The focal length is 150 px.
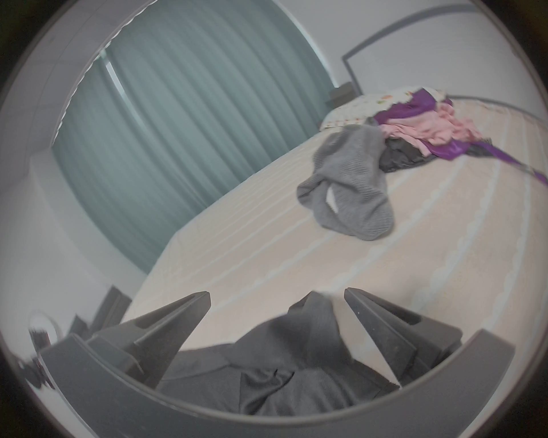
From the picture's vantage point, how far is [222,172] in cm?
131.2

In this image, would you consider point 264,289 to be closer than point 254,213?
Yes

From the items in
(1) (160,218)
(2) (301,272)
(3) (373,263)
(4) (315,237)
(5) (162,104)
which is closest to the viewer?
(3) (373,263)

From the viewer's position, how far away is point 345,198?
0.618ft

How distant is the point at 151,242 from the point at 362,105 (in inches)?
94.98

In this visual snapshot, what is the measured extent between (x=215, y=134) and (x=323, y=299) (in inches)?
55.78

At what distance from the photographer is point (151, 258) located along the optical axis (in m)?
1.692

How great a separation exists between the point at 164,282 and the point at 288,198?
0.576 m

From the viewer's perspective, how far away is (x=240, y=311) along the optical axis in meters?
0.208

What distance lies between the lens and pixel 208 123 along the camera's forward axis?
1.085 meters

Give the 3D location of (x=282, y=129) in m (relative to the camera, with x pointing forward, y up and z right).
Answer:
(1.202, 0.808, 0.076)

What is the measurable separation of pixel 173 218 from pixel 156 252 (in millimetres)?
700

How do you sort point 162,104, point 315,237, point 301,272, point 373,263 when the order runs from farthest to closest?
point 162,104 > point 315,237 > point 301,272 > point 373,263

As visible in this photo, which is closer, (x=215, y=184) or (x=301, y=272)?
(x=301, y=272)

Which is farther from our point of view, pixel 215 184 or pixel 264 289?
pixel 215 184

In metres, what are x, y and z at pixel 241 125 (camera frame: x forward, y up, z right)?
(1.134, 0.821, -0.286)

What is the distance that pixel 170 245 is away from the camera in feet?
3.084

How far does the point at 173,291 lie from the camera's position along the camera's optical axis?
15.16 inches

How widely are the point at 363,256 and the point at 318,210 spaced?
10.7 cm

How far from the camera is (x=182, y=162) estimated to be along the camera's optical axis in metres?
1.202

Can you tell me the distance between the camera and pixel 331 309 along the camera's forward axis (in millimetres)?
138

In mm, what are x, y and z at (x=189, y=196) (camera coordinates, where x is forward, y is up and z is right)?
(1370, 236, -858)

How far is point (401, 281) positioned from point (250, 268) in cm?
24.3
